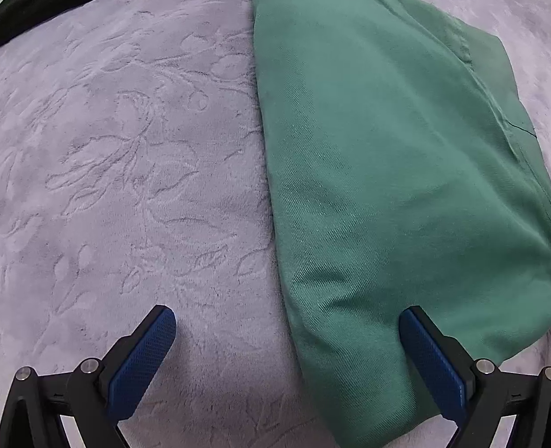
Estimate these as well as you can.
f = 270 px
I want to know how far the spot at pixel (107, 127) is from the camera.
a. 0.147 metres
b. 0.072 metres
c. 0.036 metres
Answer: a
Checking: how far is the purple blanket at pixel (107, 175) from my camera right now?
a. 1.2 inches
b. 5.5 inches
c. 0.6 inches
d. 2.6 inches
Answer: b
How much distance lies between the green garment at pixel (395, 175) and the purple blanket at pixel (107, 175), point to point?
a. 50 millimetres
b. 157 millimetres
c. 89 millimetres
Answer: b
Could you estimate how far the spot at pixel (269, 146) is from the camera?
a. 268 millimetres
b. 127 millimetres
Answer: b
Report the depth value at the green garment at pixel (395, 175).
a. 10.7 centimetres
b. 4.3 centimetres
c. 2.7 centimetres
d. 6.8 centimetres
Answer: a
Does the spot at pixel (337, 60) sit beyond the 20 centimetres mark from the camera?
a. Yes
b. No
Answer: b
